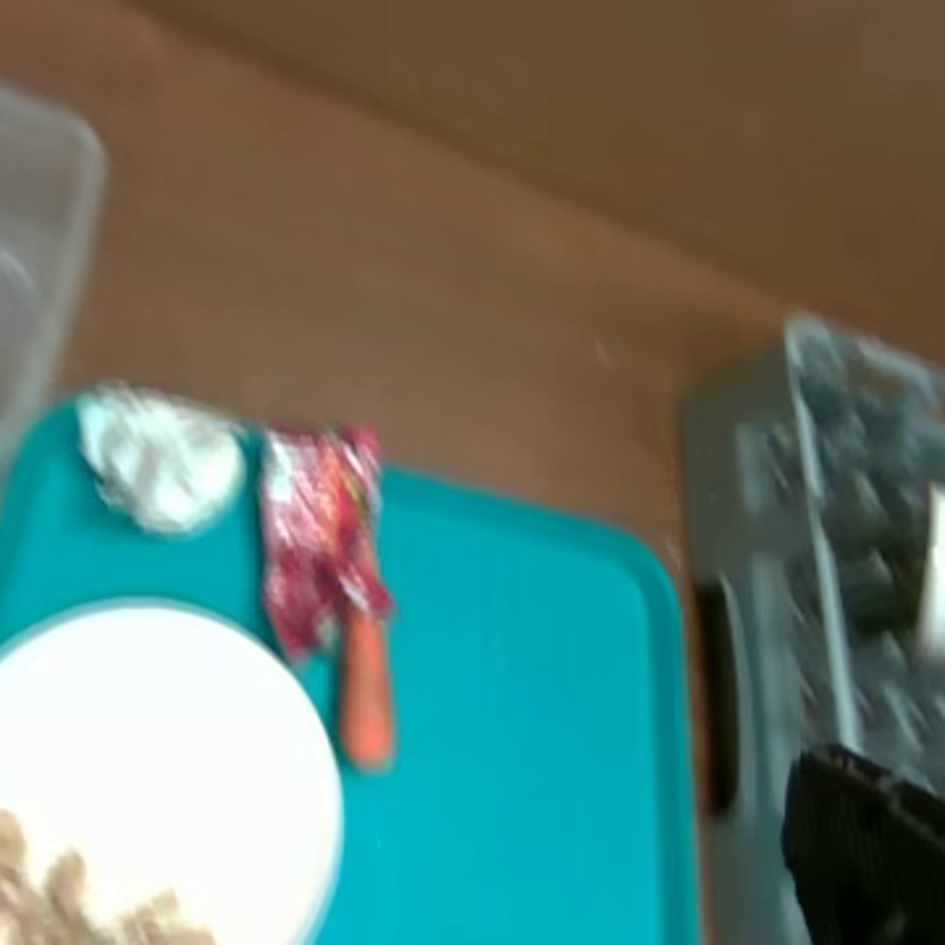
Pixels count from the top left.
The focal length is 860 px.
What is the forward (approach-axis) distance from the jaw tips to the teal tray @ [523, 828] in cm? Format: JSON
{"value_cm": 26.6}
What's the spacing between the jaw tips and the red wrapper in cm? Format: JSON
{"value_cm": 37.6}
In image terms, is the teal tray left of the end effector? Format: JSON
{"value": false}
